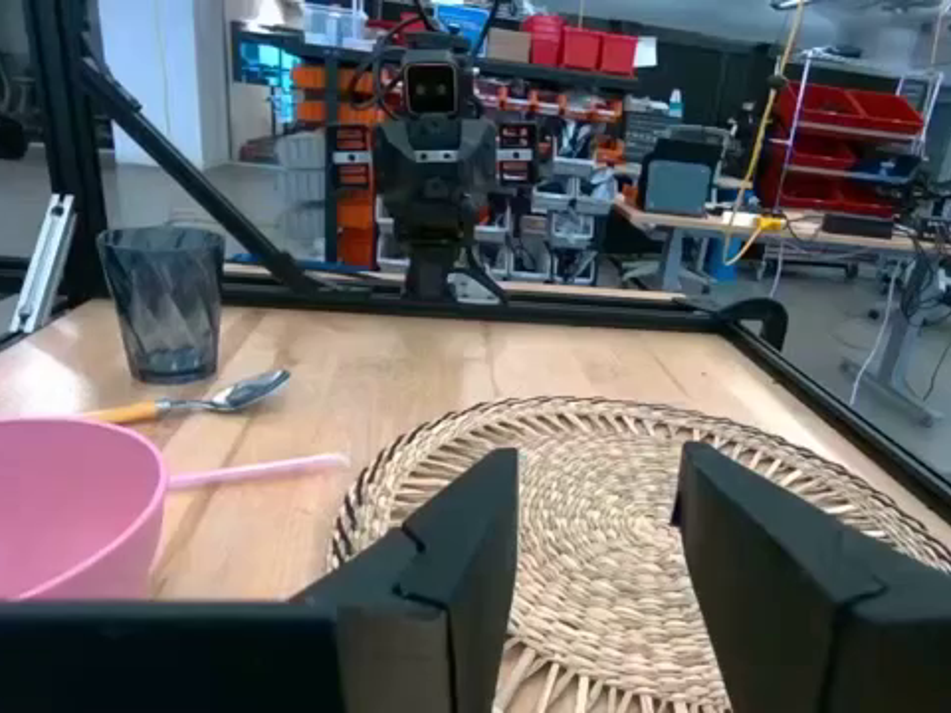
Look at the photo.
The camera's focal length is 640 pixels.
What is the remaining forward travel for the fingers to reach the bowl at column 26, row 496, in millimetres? approximately 167 millimetres
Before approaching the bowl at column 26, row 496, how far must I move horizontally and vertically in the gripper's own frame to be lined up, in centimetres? 25.3 centimetres to the left; 11.3 centimetres down
